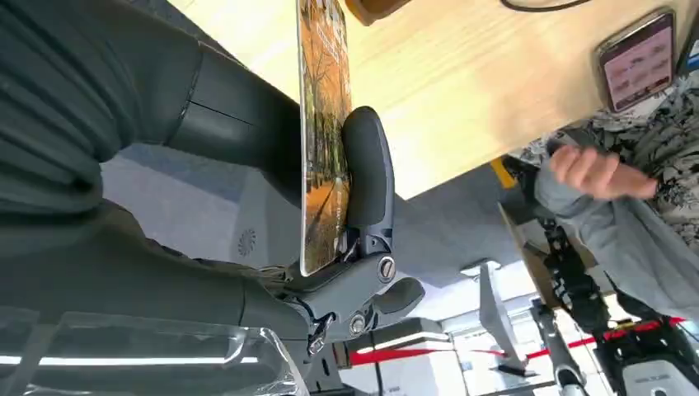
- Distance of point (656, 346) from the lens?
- 4.3 feet.
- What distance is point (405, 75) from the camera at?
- 1.3 feet.
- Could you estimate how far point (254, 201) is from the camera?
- 4.0 feet.
